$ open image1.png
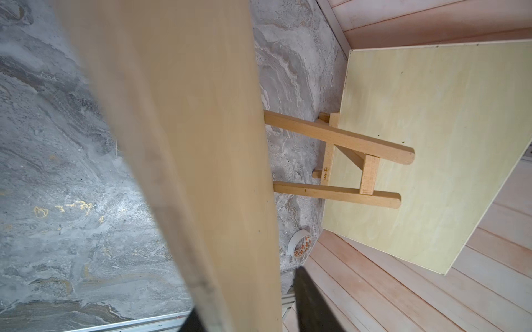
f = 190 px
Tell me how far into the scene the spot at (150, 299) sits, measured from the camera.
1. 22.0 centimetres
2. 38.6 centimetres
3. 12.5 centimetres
2
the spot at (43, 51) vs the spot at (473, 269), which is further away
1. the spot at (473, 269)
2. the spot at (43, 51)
1
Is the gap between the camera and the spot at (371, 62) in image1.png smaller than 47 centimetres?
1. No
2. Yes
2
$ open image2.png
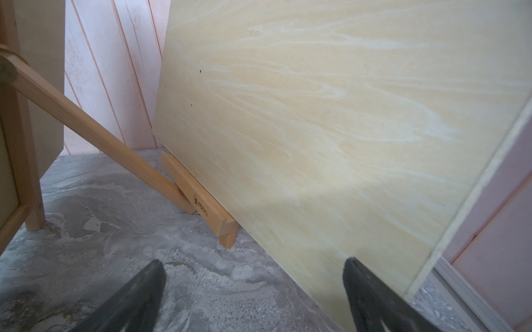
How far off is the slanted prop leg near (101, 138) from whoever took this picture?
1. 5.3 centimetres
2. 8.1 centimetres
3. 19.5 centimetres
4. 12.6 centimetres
3
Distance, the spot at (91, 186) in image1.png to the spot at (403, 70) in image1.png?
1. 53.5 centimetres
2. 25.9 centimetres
1
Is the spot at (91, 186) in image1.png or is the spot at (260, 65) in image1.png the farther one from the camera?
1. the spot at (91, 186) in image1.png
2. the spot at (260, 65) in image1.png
2
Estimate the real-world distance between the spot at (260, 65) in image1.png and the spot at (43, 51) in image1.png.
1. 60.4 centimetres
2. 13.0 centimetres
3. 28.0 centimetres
3
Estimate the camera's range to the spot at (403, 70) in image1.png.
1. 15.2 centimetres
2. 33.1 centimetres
2
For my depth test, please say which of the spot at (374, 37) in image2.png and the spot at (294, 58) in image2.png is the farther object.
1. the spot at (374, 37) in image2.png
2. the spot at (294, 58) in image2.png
2
